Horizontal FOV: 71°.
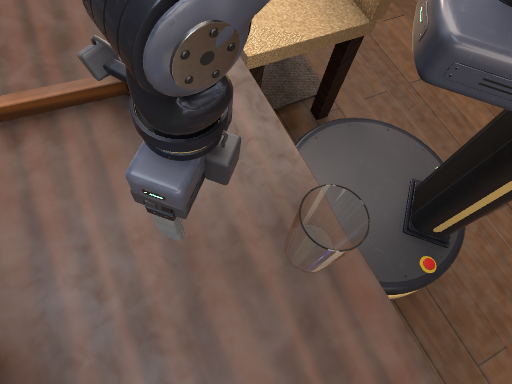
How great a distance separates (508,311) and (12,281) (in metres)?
1.445

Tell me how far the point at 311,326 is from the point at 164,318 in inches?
6.56

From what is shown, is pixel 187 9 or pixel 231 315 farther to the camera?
pixel 231 315

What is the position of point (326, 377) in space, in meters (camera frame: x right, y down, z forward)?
(0.077, 0.202, 0.393)

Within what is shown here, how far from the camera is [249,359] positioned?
0.393 m

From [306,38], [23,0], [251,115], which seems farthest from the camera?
[306,38]

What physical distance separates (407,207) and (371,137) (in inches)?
10.16

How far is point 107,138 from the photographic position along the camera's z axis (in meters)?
0.493

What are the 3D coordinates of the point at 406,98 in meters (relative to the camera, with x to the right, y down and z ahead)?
(0.673, -0.418, 1.614)

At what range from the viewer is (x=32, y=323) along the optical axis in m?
0.385

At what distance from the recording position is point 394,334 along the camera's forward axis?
421 mm

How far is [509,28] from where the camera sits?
0.445 m

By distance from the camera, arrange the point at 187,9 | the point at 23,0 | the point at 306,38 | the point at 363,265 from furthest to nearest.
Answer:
the point at 306,38
the point at 23,0
the point at 363,265
the point at 187,9

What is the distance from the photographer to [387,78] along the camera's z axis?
165.5 cm

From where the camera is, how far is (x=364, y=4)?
1.078 metres

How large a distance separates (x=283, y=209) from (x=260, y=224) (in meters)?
0.038

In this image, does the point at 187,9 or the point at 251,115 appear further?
the point at 251,115

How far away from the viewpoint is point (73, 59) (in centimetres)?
54.5

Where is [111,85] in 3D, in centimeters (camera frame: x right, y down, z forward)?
(-20.1, -14.8, 50.1)

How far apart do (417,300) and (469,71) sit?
968 mm

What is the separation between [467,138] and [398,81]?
391mm

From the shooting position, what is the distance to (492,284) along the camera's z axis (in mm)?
1274

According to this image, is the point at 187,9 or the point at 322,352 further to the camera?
the point at 322,352
